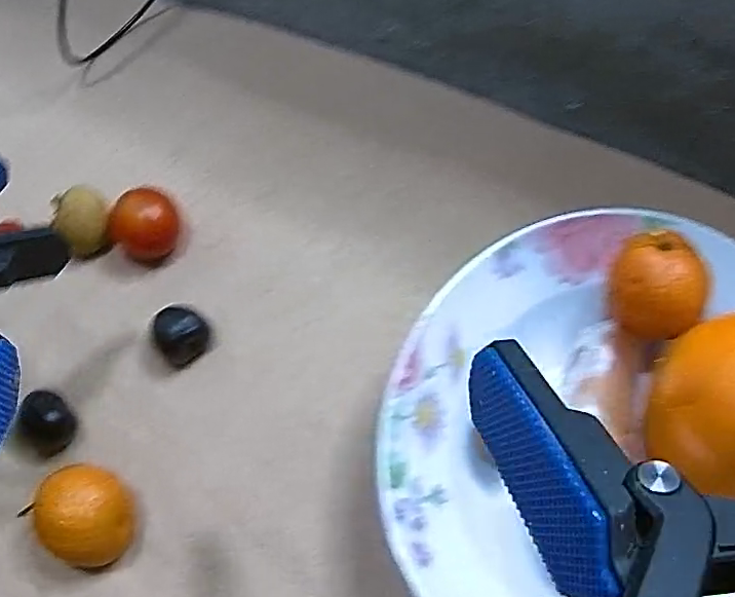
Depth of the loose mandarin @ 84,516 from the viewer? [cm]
Approximately 18.3 centimeters.
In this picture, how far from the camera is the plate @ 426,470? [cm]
Maybe 20.1 centimeters.
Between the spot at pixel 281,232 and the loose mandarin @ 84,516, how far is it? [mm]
Somewhere around 146 millimeters.
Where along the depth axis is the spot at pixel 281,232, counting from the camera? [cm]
Depth: 27.3 centimeters.
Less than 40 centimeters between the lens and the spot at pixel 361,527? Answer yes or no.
Yes
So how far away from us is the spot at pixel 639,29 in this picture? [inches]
I'd estimate 9.0 inches.
